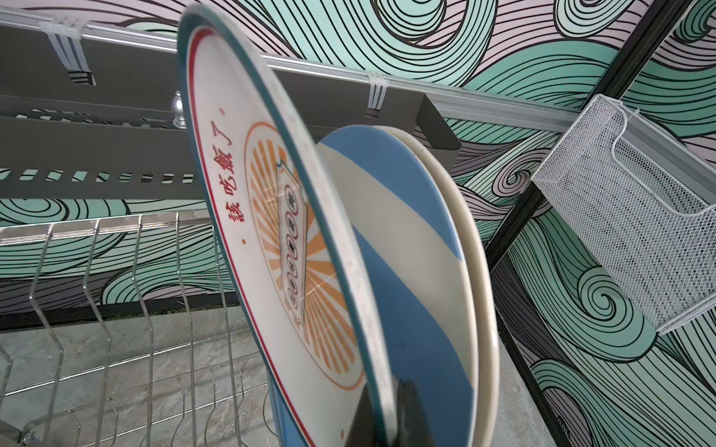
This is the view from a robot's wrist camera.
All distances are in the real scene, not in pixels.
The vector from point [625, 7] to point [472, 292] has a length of 52.0 centimetres.
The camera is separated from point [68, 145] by 21.5 centimetres.
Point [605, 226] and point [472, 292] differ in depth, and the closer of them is point [472, 292].
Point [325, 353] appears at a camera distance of 15.5 centimetres.
